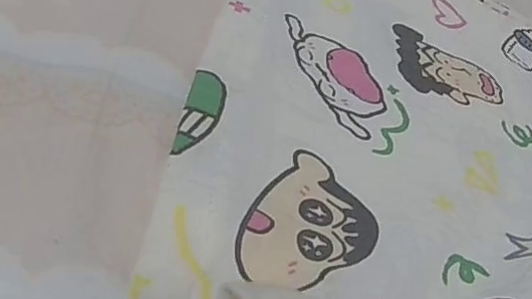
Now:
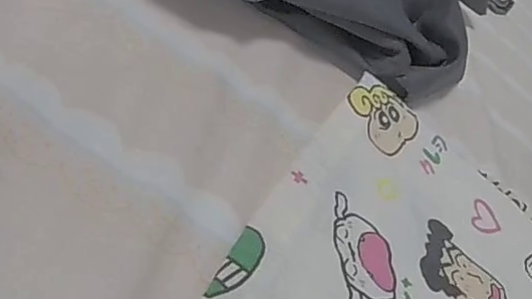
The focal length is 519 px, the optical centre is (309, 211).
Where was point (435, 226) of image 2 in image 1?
[400, 30]
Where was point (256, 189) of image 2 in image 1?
[193, 35]
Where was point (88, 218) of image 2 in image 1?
[2, 114]
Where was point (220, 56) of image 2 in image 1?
out of view
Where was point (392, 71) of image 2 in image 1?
out of view
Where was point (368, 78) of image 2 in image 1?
out of view
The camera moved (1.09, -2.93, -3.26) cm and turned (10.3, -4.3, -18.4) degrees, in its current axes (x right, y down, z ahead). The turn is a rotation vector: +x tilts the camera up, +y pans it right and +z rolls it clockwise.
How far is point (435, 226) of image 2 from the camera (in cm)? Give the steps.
Same point in image 1: (400, 30)
Lens distortion: too large to triangulate
Estimated depth ≈ 26.9 cm
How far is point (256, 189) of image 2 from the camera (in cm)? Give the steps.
Same point in image 1: (193, 35)
Lens distortion: too large to triangulate
Estimated depth ≈ 21.9 cm
